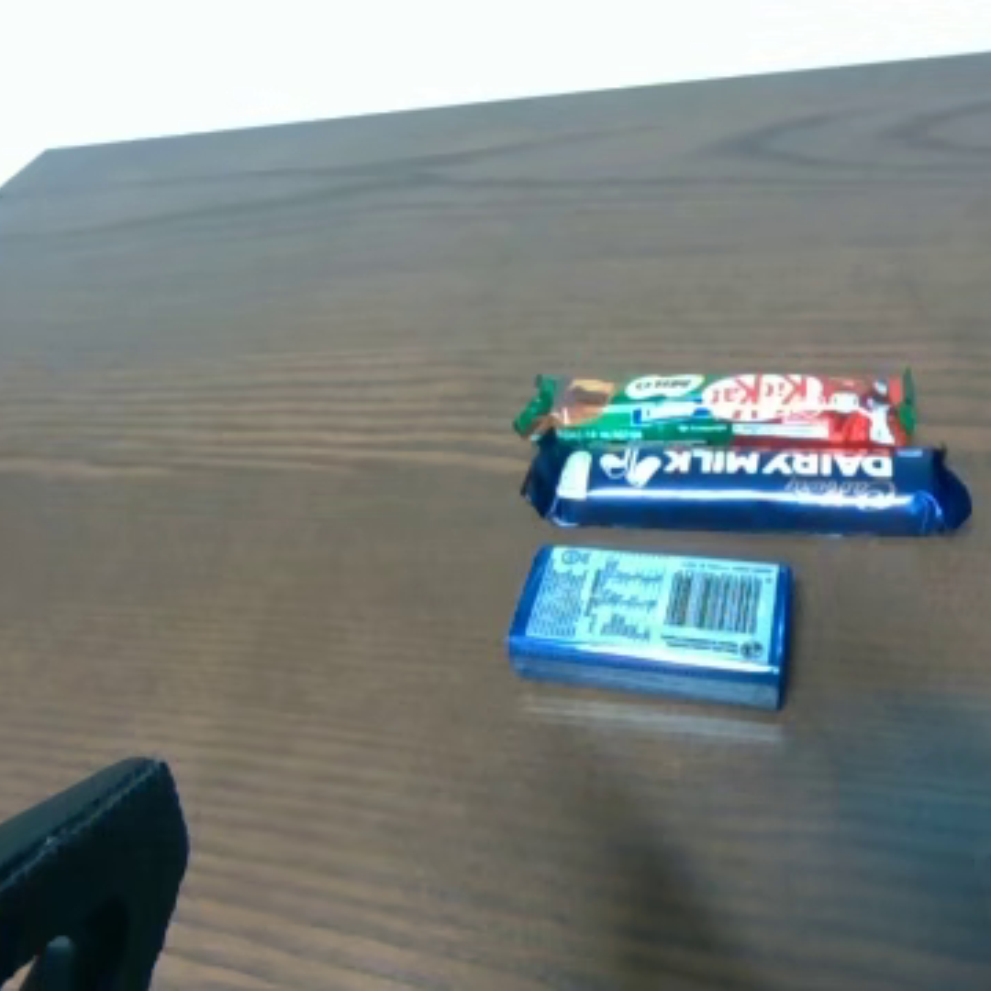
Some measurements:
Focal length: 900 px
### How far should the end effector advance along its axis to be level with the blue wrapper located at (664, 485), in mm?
195 mm

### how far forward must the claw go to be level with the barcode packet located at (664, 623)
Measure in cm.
13.7 cm

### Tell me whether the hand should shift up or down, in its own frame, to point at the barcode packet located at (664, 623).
down

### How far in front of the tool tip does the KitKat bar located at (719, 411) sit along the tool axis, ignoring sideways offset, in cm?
22.2 cm

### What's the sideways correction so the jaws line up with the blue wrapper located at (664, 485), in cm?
2.7 cm to the right

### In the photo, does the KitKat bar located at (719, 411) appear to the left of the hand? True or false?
false

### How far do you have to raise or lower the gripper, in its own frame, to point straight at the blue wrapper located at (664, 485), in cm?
5.5 cm down

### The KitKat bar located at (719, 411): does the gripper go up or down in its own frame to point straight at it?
down

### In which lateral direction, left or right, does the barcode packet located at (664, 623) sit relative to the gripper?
right

